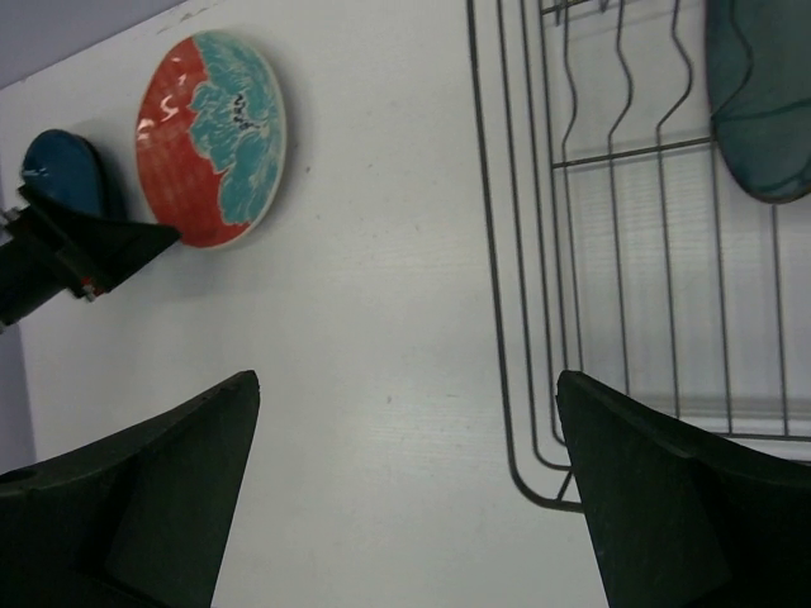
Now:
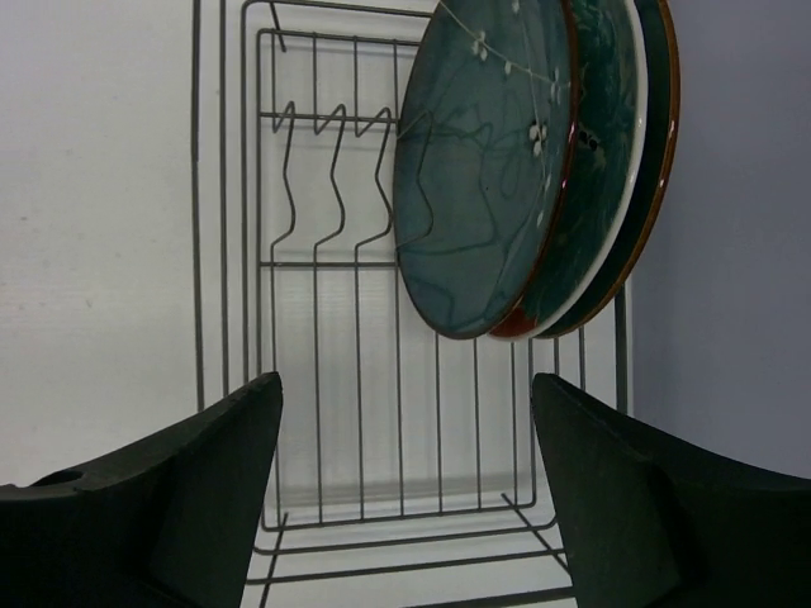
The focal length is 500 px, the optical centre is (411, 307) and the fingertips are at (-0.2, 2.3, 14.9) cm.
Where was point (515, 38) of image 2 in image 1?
out of view
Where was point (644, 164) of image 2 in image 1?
out of view
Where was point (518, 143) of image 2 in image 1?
out of view
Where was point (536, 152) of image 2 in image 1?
out of view
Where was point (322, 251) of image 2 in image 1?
[621, 142]
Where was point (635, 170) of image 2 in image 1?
out of view
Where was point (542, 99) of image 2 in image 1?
out of view
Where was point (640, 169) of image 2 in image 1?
out of view
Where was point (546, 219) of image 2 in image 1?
out of view
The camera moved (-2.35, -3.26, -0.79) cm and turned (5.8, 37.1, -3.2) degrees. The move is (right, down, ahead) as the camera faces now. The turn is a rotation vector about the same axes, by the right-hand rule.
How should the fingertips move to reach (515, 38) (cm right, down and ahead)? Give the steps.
Match in image 1: out of view, so can't triangulate
Depth ≈ 25.0 cm
Right of the camera ≈ 5.2 cm
Down from the camera ≈ -13.6 cm
From the fingertips = (right, down, depth) - fingertips = (5.2, -13.6, 25.0) - (-0.2, 2.3, 14.9) = (5.4, -15.9, 10.1) cm
If I closed now, would that point be between the fingertips? no
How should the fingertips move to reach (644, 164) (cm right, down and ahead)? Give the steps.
Match in image 1: out of view, so can't triangulate
Depth ≈ 20.1 cm
Right of the camera = (x - centre x) * depth / focal length = (644 - 411) * 20.1 / 500 = 9.4 cm
Down from the camera = (y - centre y) * depth / focal length = (164 - 307) * 20.1 / 500 = -5.7 cm
From the fingertips = (right, down, depth) - fingertips = (9.4, -5.7, 20.1) - (-0.2, 2.3, 14.9) = (9.6, -8.0, 5.2) cm
If I closed now, would that point be between the fingertips? no
